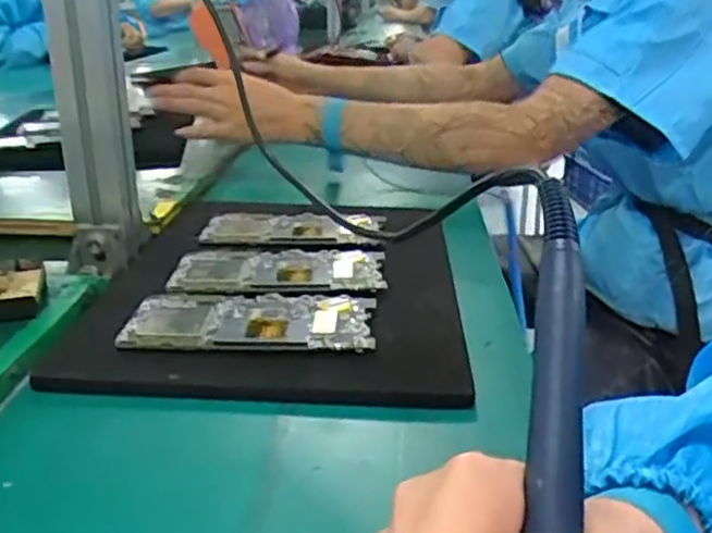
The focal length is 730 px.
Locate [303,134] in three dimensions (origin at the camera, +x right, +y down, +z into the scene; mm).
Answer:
(-60, -151, 836)

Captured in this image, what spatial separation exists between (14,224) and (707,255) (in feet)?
2.528

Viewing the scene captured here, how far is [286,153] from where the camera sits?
31.87 inches

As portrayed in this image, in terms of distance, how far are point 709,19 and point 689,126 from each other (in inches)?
4.21

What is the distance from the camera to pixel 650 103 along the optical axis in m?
0.730

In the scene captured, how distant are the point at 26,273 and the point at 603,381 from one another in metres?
0.660

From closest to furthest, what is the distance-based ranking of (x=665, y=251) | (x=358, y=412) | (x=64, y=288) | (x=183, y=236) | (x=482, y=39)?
(x=358, y=412) < (x=64, y=288) < (x=183, y=236) < (x=665, y=251) < (x=482, y=39)

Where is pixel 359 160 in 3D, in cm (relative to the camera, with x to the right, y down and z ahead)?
(0.4, -12.2, 84.3)

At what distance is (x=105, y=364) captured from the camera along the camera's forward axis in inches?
16.60

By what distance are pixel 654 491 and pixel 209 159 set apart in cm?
75.3

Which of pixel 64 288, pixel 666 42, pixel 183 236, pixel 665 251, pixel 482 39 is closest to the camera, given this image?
pixel 64 288

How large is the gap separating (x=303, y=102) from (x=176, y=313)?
0.426m

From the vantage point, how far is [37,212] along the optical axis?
33.99 inches

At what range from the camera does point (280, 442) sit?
39.3cm

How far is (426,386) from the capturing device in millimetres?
410

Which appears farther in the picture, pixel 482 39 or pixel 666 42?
pixel 482 39

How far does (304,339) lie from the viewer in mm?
439

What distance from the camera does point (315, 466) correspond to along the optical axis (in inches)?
15.56

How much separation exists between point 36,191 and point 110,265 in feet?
1.109

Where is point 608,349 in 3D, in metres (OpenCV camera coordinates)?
(0.307, 0.102, 0.890)

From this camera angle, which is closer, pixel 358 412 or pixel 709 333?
pixel 358 412

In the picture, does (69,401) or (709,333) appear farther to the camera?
(709,333)

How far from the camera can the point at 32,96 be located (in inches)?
61.75
